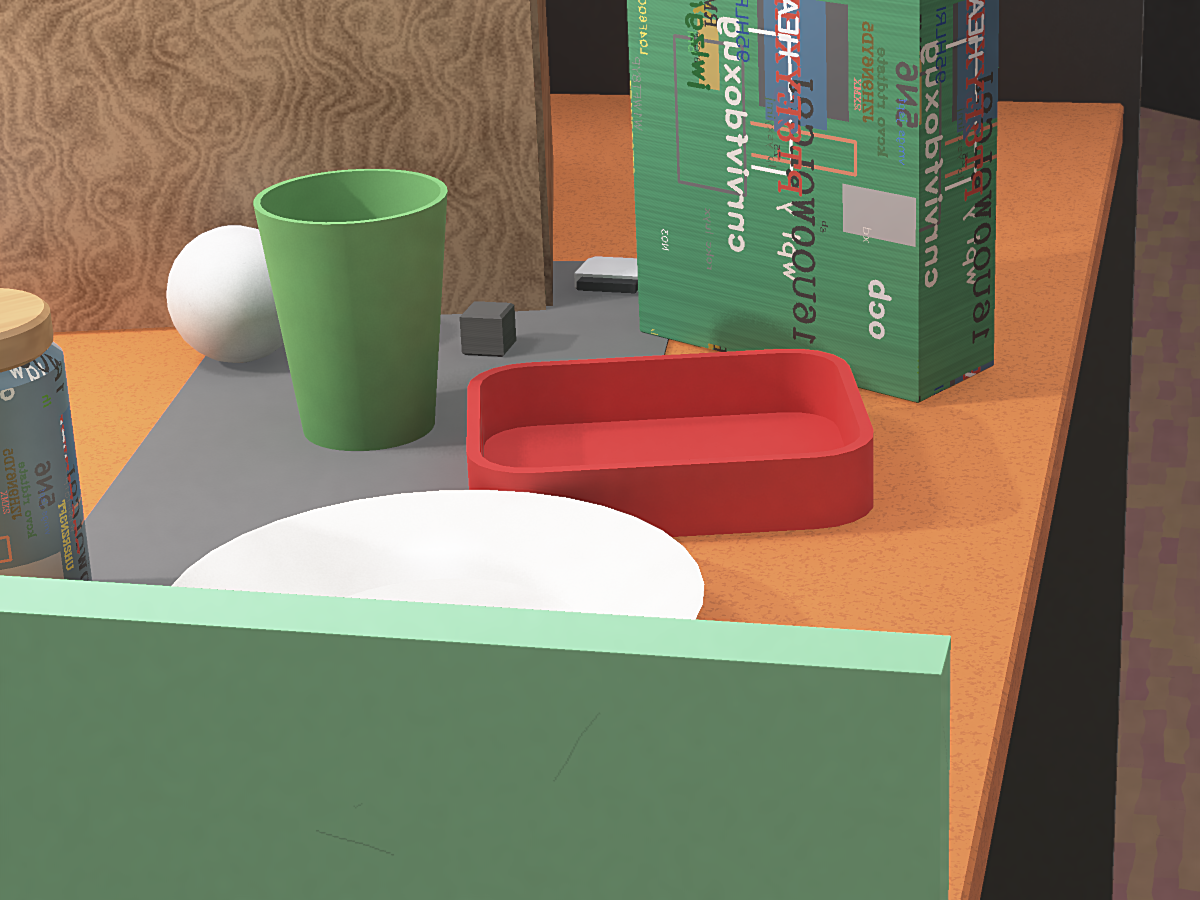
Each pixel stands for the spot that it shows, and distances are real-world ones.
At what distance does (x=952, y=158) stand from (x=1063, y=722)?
77.0 centimetres

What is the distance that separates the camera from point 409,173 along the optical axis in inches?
46.62

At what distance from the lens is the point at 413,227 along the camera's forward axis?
1.129 metres

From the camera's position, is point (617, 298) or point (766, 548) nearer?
point (766, 548)

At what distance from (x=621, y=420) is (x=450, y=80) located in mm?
220

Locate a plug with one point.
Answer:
[607, 275]

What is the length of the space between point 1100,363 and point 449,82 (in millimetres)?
619

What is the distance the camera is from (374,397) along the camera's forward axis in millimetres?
1156

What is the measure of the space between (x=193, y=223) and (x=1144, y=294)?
9.528 ft

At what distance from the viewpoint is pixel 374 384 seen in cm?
115.3

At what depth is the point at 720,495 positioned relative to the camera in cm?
106.0

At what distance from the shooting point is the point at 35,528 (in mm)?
976

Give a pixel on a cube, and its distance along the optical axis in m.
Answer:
(488, 329), 1.270 m

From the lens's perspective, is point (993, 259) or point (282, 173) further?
point (282, 173)

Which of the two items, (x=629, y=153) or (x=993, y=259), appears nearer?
(x=993, y=259)

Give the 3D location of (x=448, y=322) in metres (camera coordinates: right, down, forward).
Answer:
(-0.077, -0.065, 1.327)

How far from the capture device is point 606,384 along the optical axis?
117.4 cm

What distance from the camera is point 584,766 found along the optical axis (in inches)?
24.48

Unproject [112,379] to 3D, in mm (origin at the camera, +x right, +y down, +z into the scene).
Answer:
(-237, -34, 1275)
